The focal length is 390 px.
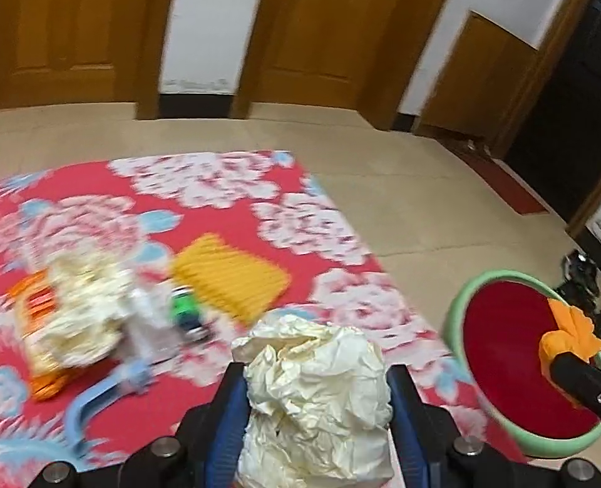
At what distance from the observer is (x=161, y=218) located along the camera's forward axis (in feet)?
1.121

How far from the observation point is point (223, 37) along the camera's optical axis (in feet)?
4.868

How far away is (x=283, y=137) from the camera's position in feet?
5.831

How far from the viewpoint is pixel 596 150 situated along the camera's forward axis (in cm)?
187.6

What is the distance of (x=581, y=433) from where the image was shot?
28.7 centimetres

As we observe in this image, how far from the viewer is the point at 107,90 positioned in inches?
63.04

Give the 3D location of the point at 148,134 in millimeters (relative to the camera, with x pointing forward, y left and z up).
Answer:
(1510, 648, 475)

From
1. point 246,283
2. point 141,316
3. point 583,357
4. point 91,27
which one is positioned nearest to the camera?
point 583,357

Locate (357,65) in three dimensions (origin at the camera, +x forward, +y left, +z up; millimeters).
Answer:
(2095, -321, 1066)

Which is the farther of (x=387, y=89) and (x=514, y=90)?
(x=514, y=90)

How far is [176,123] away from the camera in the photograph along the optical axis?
1.633m

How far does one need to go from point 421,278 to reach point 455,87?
148.3cm

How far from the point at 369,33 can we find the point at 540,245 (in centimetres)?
151.6

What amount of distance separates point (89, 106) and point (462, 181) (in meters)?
1.992

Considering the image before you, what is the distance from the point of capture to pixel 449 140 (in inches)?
94.78

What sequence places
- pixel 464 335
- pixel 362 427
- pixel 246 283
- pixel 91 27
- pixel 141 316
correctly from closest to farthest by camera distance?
pixel 362 427 → pixel 141 316 → pixel 246 283 → pixel 464 335 → pixel 91 27

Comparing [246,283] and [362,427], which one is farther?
[246,283]

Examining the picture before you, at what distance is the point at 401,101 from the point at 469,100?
53.9 centimetres

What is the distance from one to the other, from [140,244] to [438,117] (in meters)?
2.344

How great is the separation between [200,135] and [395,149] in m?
1.060

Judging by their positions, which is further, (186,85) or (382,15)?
(382,15)

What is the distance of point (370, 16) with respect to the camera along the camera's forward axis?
6.159ft

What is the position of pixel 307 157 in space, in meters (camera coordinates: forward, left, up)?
(1.677, -0.030, 0.382)
